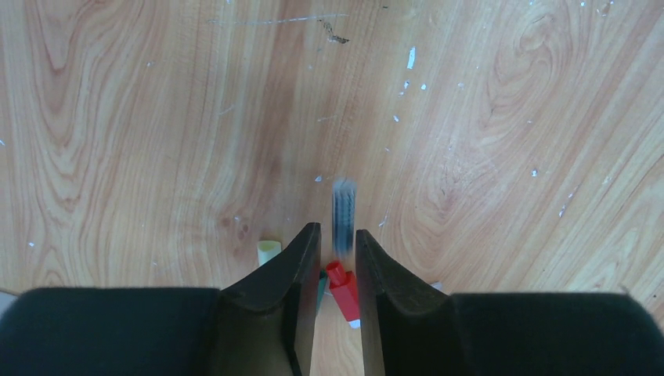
| 3D dist the spot at (x=536, y=183) to the spot at (x=103, y=59) | 8 inches |
| the spot at (x=272, y=121) depth value | 6 inches |
| the spot at (x=219, y=231) distance to camera | 7 inches |
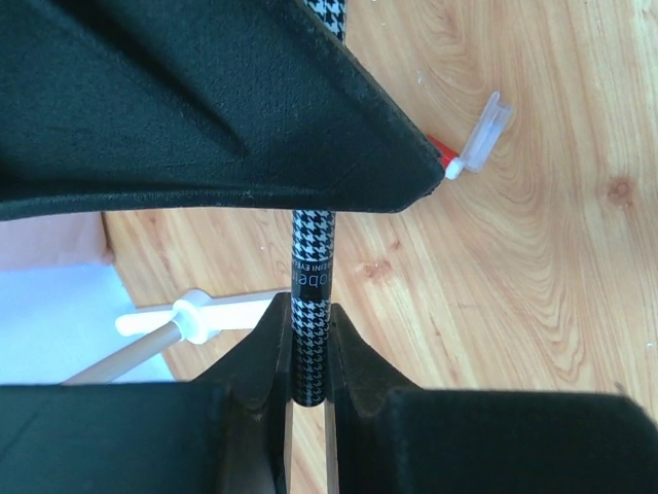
| 3D dist the spot at (x=231, y=67) to the spot at (x=373, y=60) | 9 inches |
| the spot at (x=323, y=247) depth value | 4 inches |
| the spot at (x=373, y=60) distance to camera | 11 inches |
